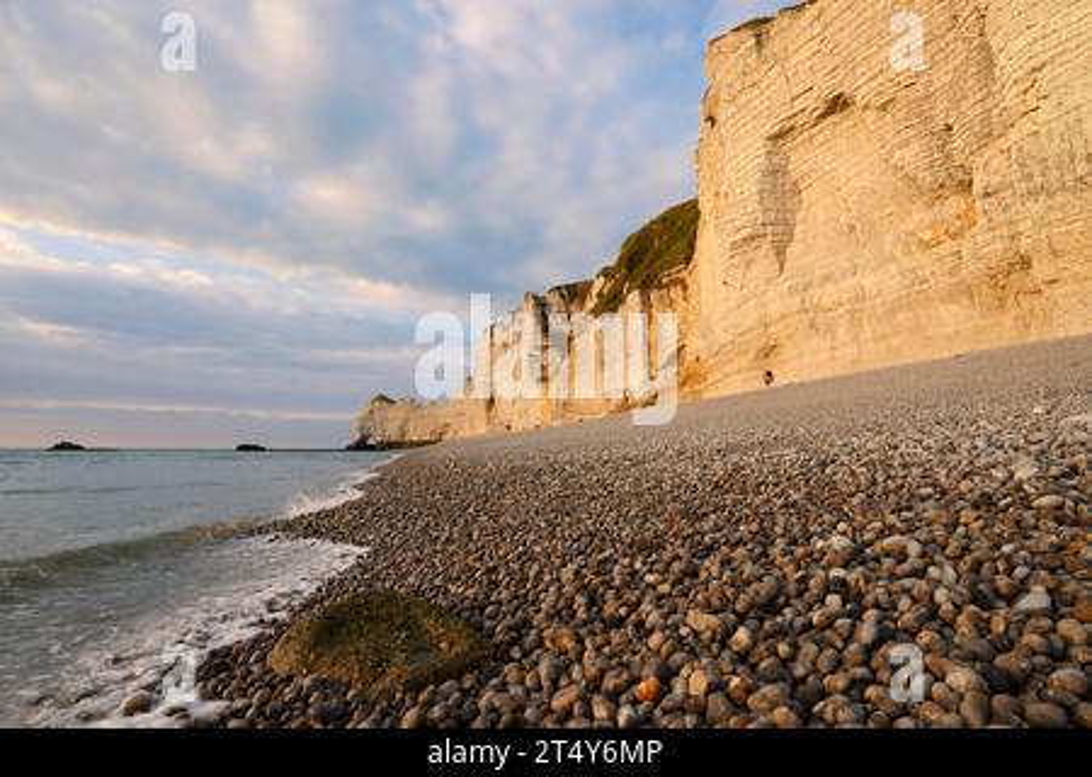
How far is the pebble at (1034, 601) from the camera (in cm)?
276.0
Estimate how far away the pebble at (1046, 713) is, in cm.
212.0
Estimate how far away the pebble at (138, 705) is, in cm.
367.0
